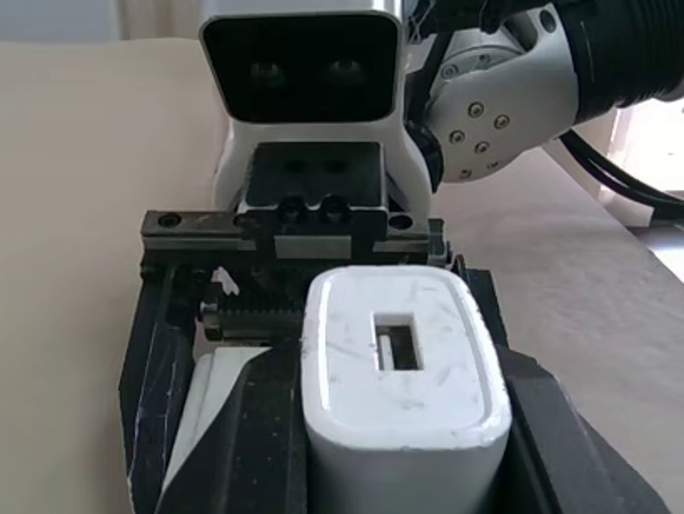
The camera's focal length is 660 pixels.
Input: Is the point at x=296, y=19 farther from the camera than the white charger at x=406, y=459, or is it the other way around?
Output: the point at x=296, y=19
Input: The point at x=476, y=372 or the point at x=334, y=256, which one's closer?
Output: the point at x=476, y=372
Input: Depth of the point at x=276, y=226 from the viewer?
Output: 6.1 inches
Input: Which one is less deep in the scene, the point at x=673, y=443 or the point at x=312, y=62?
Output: the point at x=312, y=62
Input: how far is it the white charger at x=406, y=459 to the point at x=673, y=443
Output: 6.1 inches
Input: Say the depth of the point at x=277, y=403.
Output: 3.0 inches
